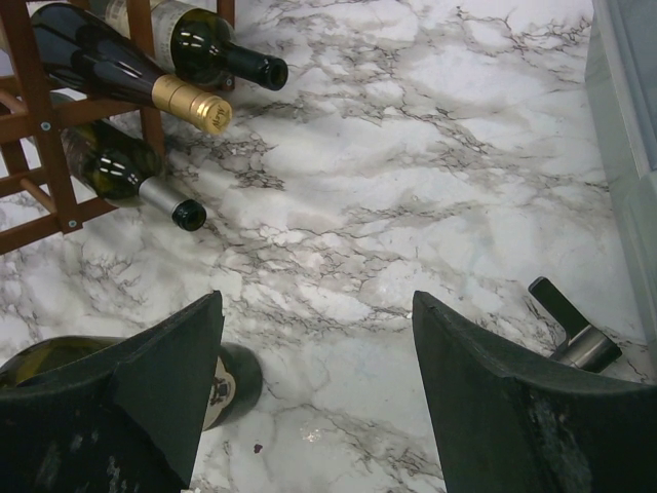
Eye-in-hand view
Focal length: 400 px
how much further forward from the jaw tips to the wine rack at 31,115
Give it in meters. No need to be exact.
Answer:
0.23 m
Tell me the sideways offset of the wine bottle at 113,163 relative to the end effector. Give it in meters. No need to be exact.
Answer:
left 0.21 m
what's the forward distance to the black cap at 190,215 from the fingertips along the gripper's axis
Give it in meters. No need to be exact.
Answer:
0.18 m
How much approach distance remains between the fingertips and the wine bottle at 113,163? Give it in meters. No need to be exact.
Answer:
0.24 m
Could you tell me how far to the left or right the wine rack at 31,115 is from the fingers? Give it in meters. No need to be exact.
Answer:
left 0.25 m
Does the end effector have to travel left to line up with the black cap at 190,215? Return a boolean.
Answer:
true
